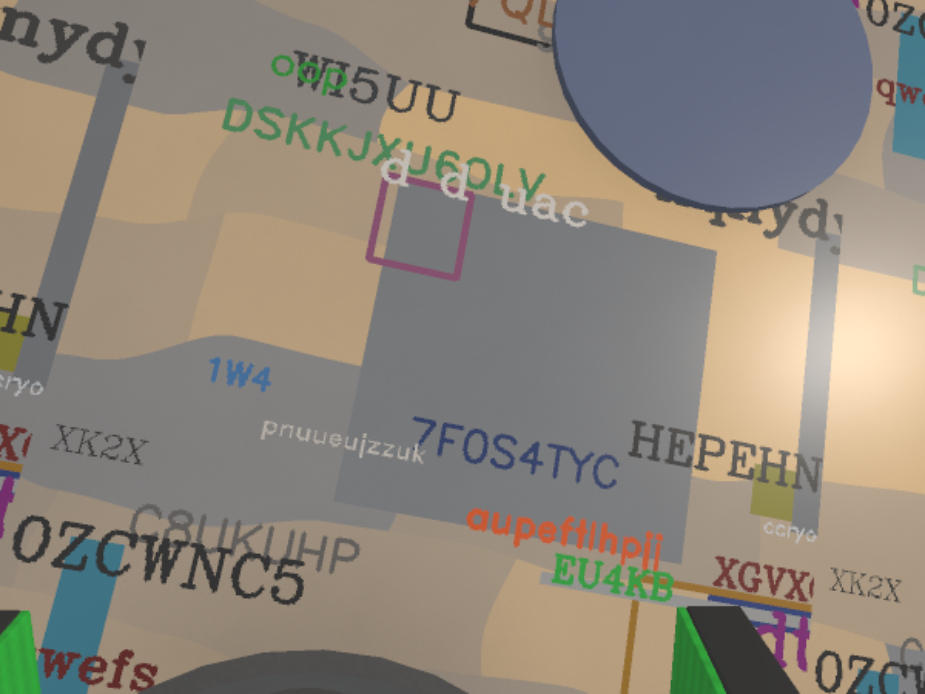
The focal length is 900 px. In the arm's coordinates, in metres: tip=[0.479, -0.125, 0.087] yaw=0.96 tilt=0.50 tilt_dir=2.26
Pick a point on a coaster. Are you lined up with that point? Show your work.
Coaster: at (717, 93)
Going straight down, the gripper lands at: (353, 666)
Error right in the picture ~ 0.103 m
Error up in the picture ~ 0.144 m
Picture right, in the arm's axes = (cos(yaw), sin(yaw)) = (cos(0.96), sin(0.96)) = (0.574, 0.819)
Picture up, in the arm's axes = (-sin(yaw), cos(yaw)) = (-0.819, 0.574)
Move = error right * picture right + error up * picture up = 0.103 * (0.574, 0.819) + 0.144 * (-0.819, 0.574) = (-0.059, 0.167) m
New position = tip + move = (0.479, -0.125) + (-0.059, 0.167) = (0.420, 0.042) m
Length of the move = sqrt((-0.059)**2 + 0.167**2) = 0.177 m
Lined up (within 0.02 m)? 0.177 >= 0.02, so no
